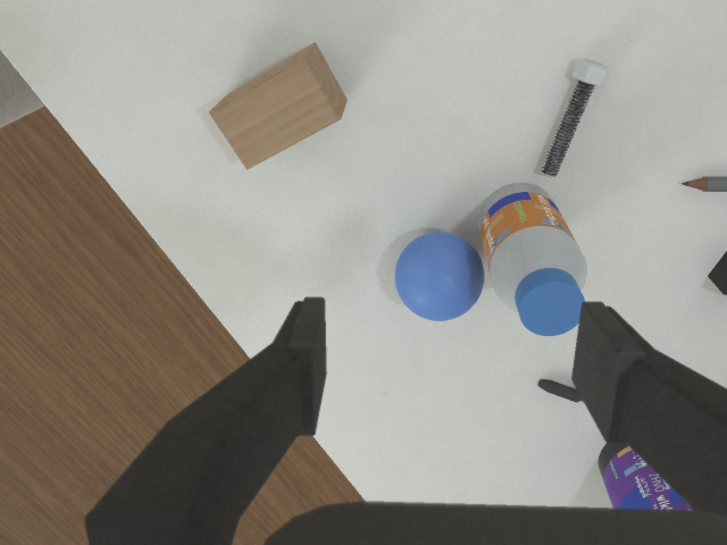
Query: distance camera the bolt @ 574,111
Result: 32.7 cm
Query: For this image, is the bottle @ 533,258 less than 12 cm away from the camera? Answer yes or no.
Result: no
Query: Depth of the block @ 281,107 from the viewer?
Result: 30.4 cm
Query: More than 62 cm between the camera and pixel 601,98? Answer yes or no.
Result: no
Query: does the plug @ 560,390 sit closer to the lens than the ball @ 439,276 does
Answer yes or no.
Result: no
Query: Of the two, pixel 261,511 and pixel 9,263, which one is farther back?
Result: pixel 261,511
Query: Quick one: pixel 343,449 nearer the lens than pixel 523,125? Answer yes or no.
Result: no
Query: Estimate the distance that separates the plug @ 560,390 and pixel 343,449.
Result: 16.9 cm
